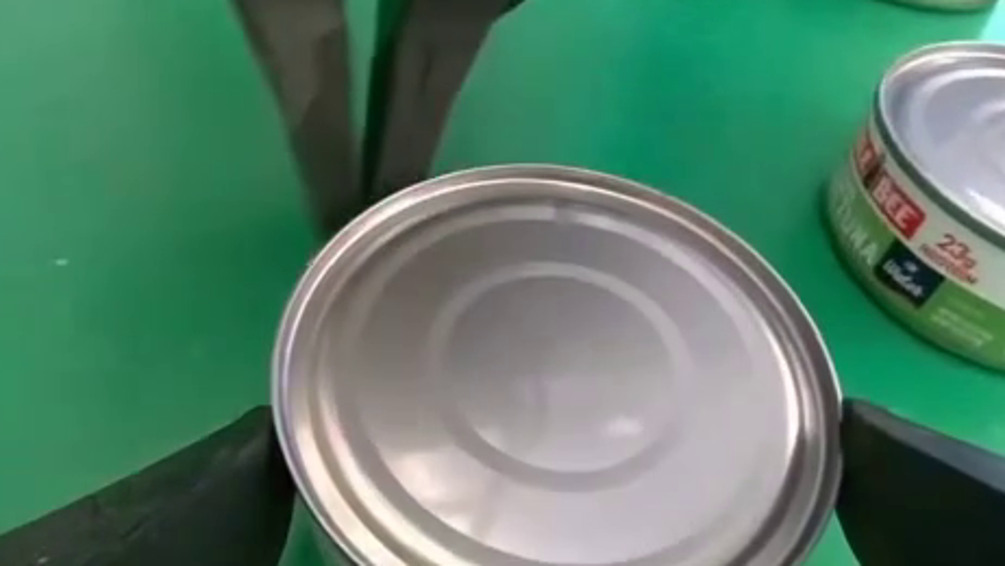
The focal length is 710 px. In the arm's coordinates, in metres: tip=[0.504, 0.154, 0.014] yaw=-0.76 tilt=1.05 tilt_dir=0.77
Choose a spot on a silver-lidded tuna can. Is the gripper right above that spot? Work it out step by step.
Silver-lidded tuna can: pixel (551, 408)
Spot straight below the gripper: (562, 431)
Gap right in the image ≈ -0.003 m
Gap up in the image ≈ -0.001 m
Image right, in the arm's axes = (cos(yaw), sin(yaw)) = (cos(-0.76), sin(-0.76)) = (0.725, -0.689)
Image up, in the arm's axes = (-sin(yaw), cos(yaw)) = (0.689, 0.725)
Move = gap right × image right + gap up × image up = -0.003 × (0.725, -0.689) + (-0.001) × (0.689, 0.725) = (-0.003, 0.001) m
Target = tip + move = (0.504, 0.154) + (-0.003, 0.001) = (0.501, 0.155) m
Length of the move = √((-0.003)² + 0.001²) = 0.003 m
Lined up (within 0.02 m)? 0.003 < 0.02, so yes
